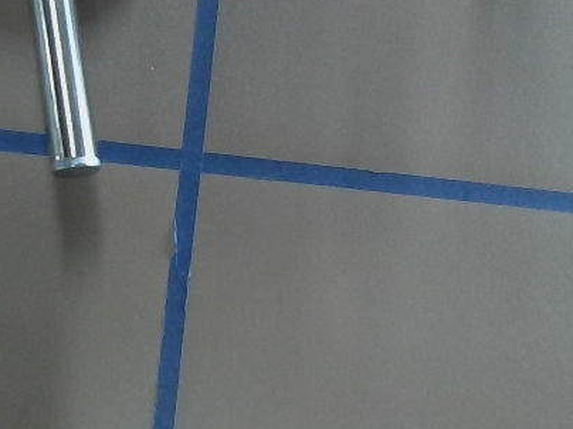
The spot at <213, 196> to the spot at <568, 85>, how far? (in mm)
about 186 mm
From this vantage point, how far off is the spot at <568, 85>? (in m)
about 0.340 m
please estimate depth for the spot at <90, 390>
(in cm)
about 29.2 cm
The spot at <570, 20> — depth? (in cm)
about 34.2 cm
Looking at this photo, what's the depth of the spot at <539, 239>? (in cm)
about 33.4 cm
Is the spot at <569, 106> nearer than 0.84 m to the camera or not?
yes
